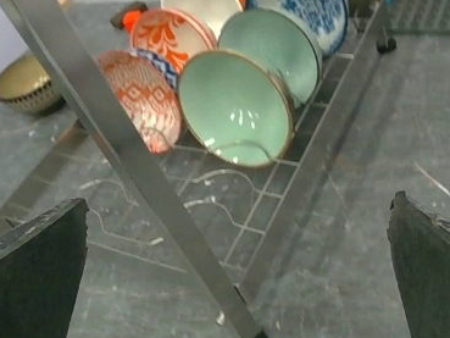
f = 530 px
If the left and right halves of the photo were swapped, would the tan bowl at column 23, row 89 end up in the left half?
=> No.
On which side should I place a label so it sits over the tan bowl at column 23, row 89, right or left?
=> Left.
